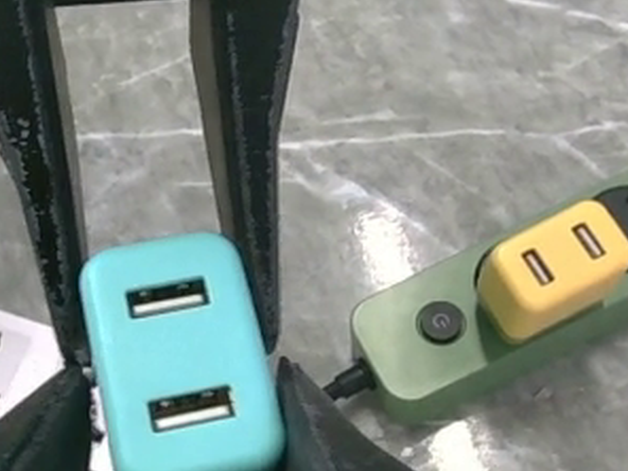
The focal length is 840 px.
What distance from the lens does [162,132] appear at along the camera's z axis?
16.25 inches

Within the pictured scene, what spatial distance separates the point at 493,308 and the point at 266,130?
0.183 metres

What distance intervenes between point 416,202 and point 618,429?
0.123 m

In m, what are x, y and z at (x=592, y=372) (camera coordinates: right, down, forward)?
(0.106, 0.053, 0.333)

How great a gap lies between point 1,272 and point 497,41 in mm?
261

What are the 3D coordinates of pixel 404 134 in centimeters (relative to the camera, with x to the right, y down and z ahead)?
(4.0, -4.6, 39.5)

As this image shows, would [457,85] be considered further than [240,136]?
Yes

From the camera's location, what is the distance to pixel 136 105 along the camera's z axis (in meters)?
0.423

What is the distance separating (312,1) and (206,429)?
356 mm

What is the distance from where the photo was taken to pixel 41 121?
123 millimetres

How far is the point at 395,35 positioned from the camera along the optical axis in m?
0.424

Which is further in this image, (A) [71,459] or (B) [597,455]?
(B) [597,455]

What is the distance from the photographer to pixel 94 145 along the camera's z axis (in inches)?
16.30

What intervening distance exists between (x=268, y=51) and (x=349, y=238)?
0.248 meters

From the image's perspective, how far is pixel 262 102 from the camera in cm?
12.9

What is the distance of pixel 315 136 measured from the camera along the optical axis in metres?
0.400

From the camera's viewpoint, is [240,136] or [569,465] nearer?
[240,136]

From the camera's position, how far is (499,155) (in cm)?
38.4

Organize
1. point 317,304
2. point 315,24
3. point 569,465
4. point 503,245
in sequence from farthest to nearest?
point 315,24 > point 317,304 > point 569,465 > point 503,245

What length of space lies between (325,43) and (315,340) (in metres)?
0.159

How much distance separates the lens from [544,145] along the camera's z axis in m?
0.384

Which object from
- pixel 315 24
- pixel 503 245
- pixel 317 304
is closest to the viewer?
pixel 503 245

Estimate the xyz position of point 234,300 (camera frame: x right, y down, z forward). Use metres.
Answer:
(-0.012, 0.010, 0.128)
